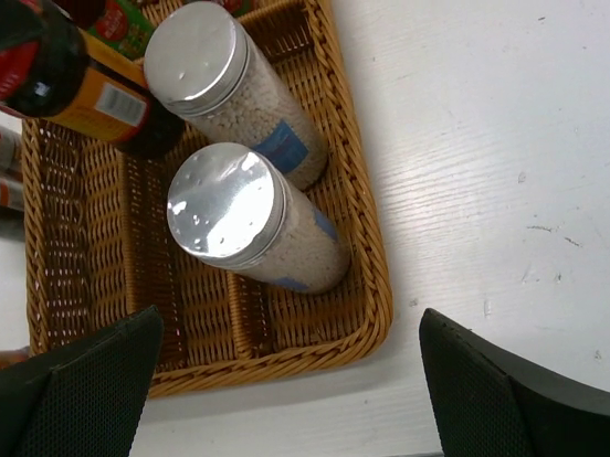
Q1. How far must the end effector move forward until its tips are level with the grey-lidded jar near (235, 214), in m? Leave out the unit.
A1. 0.061

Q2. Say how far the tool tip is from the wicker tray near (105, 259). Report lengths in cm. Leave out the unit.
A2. 31.9

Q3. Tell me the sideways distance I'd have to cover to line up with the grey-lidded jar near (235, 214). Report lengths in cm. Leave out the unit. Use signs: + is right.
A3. -2.7

